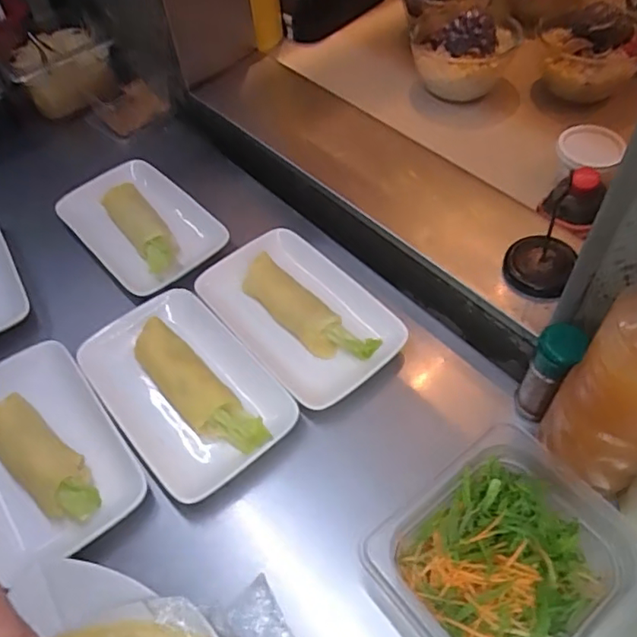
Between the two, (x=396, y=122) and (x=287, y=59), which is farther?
(x=287, y=59)

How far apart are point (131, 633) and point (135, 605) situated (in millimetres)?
20

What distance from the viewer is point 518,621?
409 mm

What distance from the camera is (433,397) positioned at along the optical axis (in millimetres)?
594

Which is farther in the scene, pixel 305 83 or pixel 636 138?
pixel 305 83

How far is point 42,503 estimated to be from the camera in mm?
492

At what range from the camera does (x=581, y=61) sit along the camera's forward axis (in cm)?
70.8

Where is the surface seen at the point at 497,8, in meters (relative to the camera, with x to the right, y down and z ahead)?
(0.269, -0.465, 0.846)

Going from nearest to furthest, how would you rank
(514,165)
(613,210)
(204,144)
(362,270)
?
(613,210) < (362,270) < (514,165) < (204,144)

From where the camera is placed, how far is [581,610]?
41.3 cm

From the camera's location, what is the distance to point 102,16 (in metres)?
0.892

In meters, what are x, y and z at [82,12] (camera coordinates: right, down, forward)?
(-0.383, -0.497, 0.916)

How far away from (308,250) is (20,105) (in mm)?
564

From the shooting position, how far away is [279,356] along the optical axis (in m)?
0.578

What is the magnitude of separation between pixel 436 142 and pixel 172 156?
38.8cm

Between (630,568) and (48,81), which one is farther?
(48,81)

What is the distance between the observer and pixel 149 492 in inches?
20.17

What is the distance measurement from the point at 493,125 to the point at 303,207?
0.273 metres

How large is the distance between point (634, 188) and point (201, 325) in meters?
0.417

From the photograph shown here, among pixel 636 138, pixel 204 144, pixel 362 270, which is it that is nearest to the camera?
pixel 636 138

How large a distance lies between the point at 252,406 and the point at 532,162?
479 millimetres

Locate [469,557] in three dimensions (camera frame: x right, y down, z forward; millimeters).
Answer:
(118, 186, 440)

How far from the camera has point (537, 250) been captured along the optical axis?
54.9 cm
